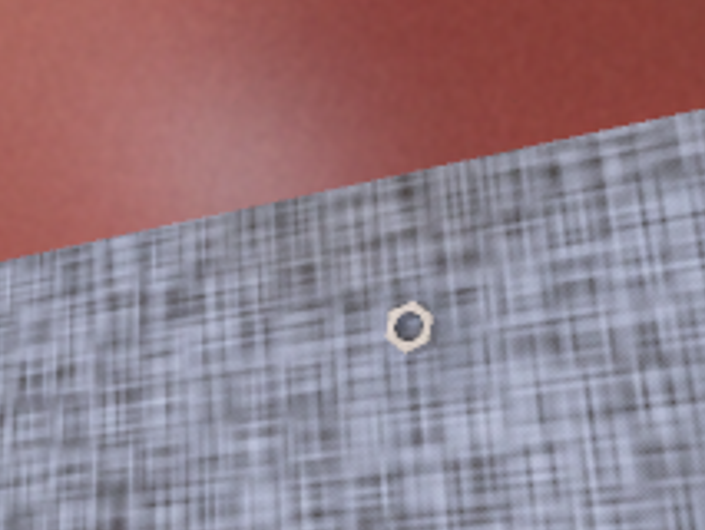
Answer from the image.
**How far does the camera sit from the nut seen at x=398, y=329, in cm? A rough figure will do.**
Somewhere near 38 cm.

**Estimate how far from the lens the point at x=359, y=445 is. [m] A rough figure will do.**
Close to 0.37 m.

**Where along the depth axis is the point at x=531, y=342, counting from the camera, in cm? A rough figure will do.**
The depth is 36 cm.

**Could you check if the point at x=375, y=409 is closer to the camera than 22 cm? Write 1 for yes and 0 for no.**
0

